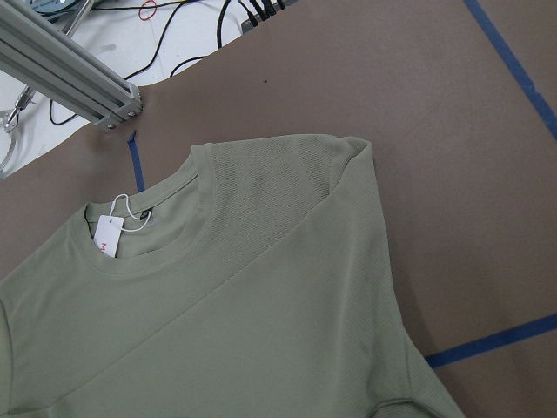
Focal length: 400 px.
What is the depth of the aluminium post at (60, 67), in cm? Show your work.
Actual size ≈ 6.8 cm
Edge pixels: (42, 93), (78, 44)
Apparent size = √((78 - 42)² + (93 - 44)²) = 61 px
Depth = focal length × actual size / apparent size = 400 × 6.8 / 61 = 44.6 cm
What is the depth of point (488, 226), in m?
0.33
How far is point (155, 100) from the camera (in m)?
0.51
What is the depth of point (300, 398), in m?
0.34
